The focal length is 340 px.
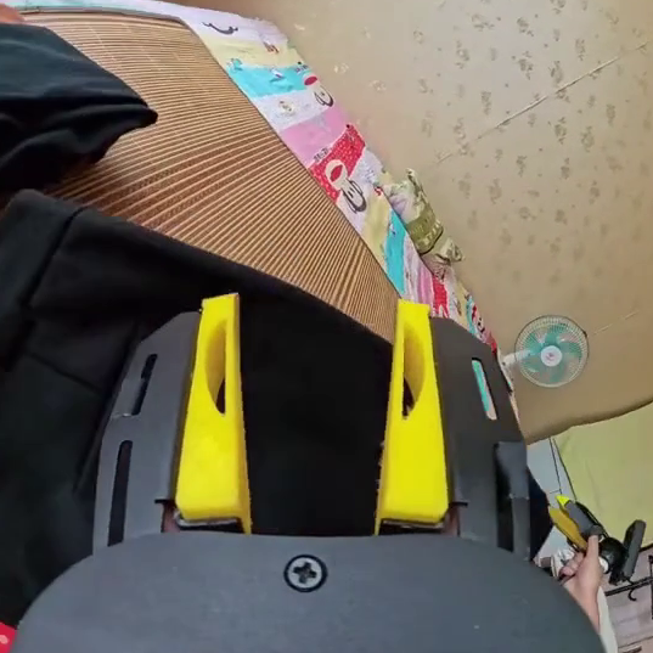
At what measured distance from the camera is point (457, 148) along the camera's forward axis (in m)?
1.47

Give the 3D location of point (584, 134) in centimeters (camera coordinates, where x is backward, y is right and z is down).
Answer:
(-124.0, 128.3, -92.6)

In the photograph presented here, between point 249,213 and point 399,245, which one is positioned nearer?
point 249,213

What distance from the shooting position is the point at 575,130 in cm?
124.5

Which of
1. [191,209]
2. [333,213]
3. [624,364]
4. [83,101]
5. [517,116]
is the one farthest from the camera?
[624,364]

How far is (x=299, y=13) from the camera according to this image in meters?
1.21

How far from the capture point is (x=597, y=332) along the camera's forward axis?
1.83 meters

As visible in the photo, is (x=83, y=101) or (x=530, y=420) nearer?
(x=83, y=101)

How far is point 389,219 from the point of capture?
1319 mm

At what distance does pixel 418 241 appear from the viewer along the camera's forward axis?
58.61 inches

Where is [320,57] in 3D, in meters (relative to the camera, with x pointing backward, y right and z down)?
(-1.334, -0.027, -1.281)

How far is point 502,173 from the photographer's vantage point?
1477 mm

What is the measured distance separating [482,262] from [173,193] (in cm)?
171.8

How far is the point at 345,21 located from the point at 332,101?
1.351 feet

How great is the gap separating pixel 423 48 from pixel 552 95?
0.66 m

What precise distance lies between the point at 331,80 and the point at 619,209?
5.494ft

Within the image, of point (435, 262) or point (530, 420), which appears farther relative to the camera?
point (530, 420)

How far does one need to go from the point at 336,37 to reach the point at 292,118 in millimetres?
767

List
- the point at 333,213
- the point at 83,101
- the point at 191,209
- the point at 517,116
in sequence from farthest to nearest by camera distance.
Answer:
the point at 517,116, the point at 333,213, the point at 191,209, the point at 83,101

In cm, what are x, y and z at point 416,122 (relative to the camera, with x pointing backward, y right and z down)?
(-143.5, 43.7, -97.4)

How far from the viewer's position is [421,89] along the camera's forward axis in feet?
4.38

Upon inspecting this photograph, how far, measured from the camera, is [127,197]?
0.40 m

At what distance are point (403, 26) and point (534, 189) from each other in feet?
3.37
